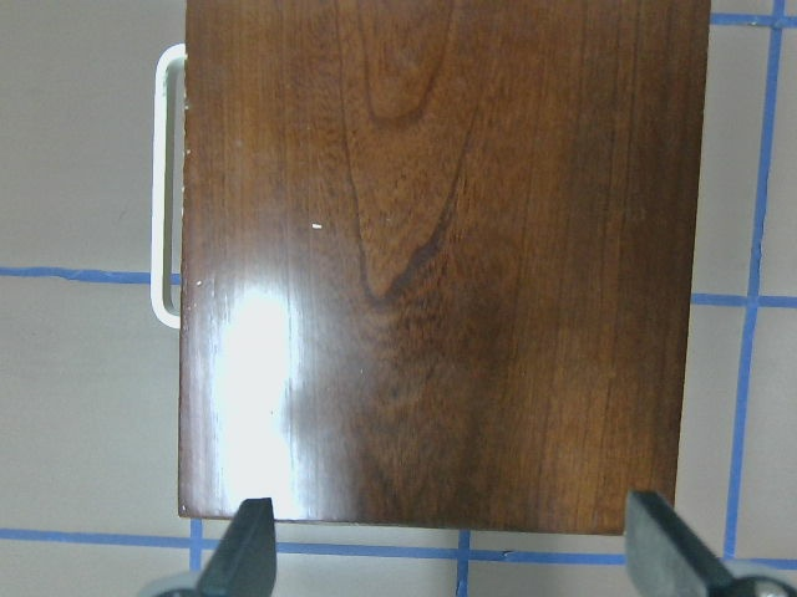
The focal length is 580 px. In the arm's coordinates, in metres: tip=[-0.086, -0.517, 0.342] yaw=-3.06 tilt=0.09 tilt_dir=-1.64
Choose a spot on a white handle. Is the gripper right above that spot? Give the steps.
White handle: pixel (172, 59)
Where the gripper would land: (425, 406)
Error right in the image ≈ -0.139 m
Error up in the image ≈ 0.197 m
Image right, in the arm's axes = (cos(yaw), sin(yaw)) = (cos(-3.06), sin(-3.06)) = (-0.997, -0.082)
Image up, in the arm's axes = (-sin(yaw), cos(yaw)) = (0.082, -0.997)
Move = error right × image right + error up × image up = -0.139 × (-0.997, -0.082) + 0.197 × (0.082, -0.997) = (0.155, -0.185) m
Target = tip + move = (-0.086, -0.517) + (0.155, -0.185) = (0.069, -0.702) m
Distance to move = √(0.155² + (-0.185)²) = 0.241 m
Lined up (within 0.02 m)? 0.241 ≥ 0.02, so no
